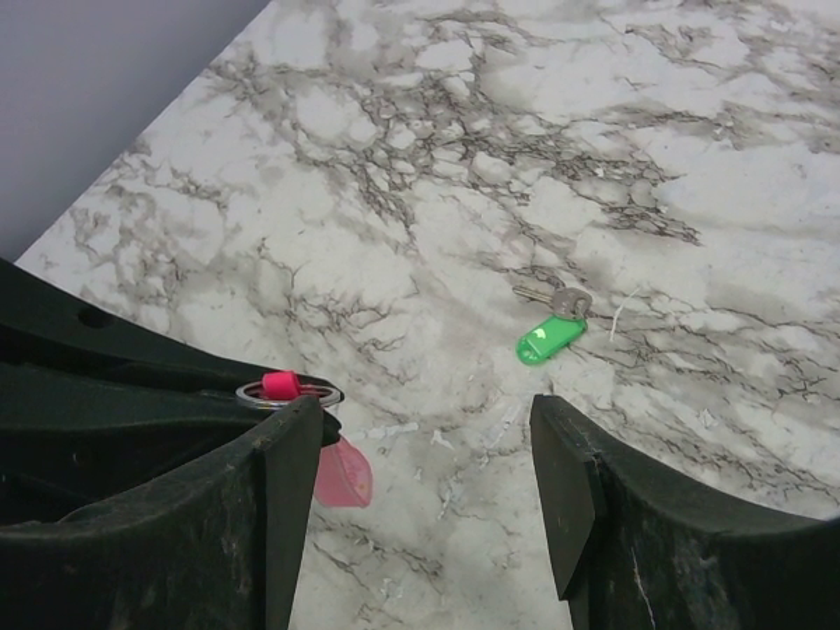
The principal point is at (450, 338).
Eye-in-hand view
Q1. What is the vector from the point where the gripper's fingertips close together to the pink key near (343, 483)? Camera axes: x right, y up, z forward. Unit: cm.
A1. (-3.7, -4.1, 7.5)

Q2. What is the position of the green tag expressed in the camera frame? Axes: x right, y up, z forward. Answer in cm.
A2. (6.7, 0.4, 35.4)

